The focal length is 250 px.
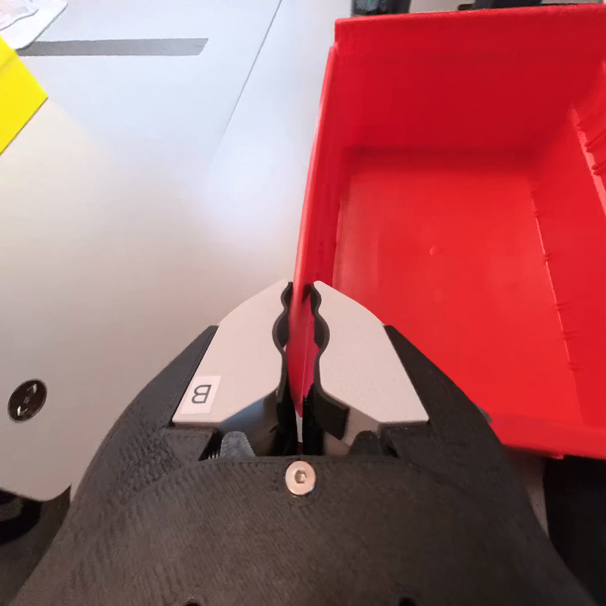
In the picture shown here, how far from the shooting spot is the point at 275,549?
0.134ft

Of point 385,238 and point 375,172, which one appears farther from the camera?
point 375,172

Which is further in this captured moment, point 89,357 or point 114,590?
point 89,357

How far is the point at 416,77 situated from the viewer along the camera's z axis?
218 mm

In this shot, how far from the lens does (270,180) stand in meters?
0.29

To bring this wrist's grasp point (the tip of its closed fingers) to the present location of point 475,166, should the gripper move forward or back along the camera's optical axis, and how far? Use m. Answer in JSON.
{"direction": "forward", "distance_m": 0.112}

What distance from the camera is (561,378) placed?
18.7 cm

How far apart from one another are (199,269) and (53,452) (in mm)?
190

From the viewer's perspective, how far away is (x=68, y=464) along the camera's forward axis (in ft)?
0.66

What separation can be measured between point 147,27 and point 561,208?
65.8 cm

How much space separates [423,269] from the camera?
223mm

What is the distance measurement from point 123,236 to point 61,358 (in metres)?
0.13

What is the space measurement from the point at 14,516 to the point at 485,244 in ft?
2.77

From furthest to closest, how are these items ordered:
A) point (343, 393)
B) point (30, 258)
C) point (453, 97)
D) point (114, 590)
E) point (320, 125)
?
point (30, 258)
point (453, 97)
point (320, 125)
point (343, 393)
point (114, 590)

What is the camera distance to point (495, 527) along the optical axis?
0.142 ft

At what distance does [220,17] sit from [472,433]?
648 millimetres

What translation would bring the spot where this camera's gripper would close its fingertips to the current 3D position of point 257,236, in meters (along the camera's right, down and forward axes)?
(-0.046, -0.059, 0.119)

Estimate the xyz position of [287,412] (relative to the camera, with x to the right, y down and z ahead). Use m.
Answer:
(-0.011, 0.079, 0.183)

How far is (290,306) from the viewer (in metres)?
0.12

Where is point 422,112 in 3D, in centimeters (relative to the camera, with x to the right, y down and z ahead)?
(11.2, -18.0, 23.9)

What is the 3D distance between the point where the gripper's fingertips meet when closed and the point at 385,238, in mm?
130

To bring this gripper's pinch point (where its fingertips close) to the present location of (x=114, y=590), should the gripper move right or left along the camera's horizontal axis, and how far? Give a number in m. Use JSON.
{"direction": "left", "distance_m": 0.027}

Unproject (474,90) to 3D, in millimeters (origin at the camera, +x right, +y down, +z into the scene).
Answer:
(148, -182, 219)

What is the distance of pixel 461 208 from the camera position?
0.24 metres

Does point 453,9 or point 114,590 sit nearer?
point 114,590

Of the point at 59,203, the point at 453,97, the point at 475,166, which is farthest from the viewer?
the point at 59,203

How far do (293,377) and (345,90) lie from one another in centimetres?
26.0
